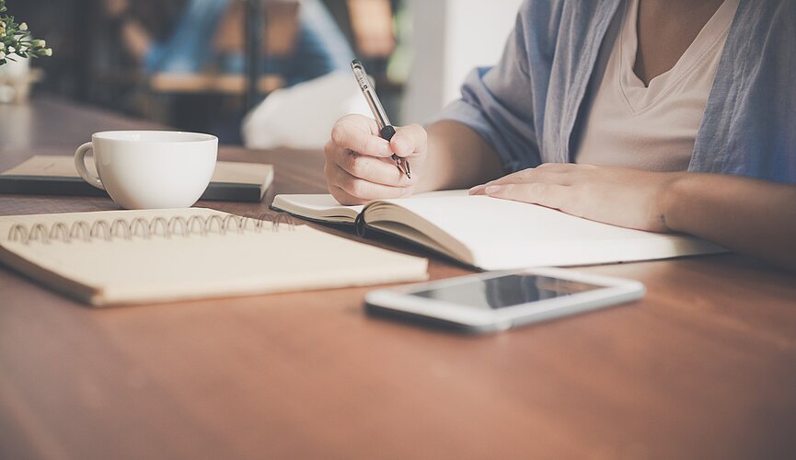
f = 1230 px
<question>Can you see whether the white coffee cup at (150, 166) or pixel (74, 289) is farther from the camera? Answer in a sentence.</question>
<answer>The white coffee cup at (150, 166) is the farther one.</answer>
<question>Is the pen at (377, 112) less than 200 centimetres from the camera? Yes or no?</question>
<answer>yes</answer>
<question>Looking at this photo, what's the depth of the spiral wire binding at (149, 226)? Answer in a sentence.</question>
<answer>It's about 74.3 centimetres away.</answer>
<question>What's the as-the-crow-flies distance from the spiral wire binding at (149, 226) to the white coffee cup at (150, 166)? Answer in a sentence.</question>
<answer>The distance is about 13.1 centimetres.</answer>
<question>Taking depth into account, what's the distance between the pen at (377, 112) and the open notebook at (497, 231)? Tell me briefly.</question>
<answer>Best guess: 21.0 centimetres.</answer>
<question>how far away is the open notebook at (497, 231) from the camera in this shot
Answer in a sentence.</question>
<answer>It's roughly 77.9 centimetres from the lens.</answer>
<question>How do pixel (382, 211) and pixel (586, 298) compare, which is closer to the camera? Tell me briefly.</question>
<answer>Should be pixel (586, 298).</answer>
